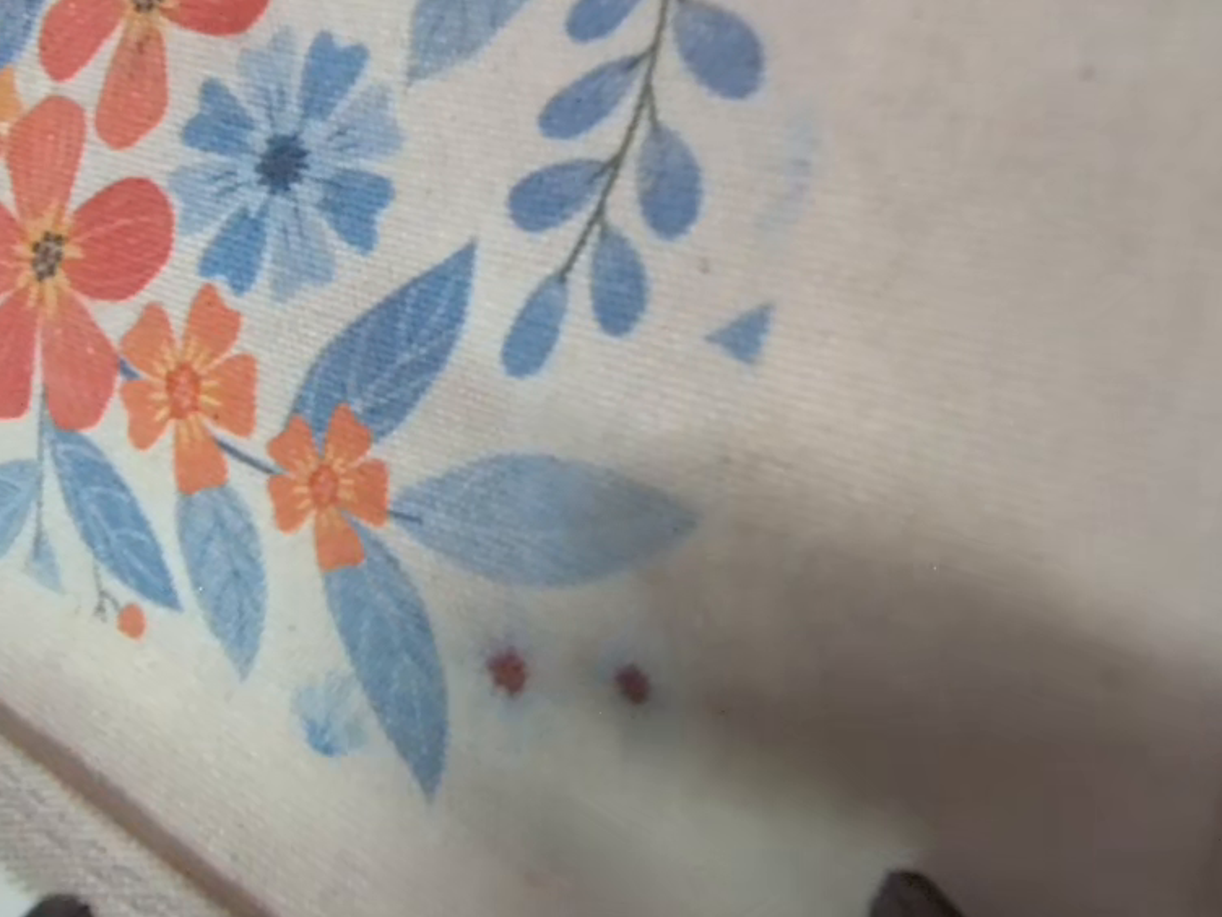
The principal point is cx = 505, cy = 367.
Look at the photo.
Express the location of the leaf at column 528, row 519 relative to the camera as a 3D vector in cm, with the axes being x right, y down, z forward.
[0.5, 2.0, 12.2]

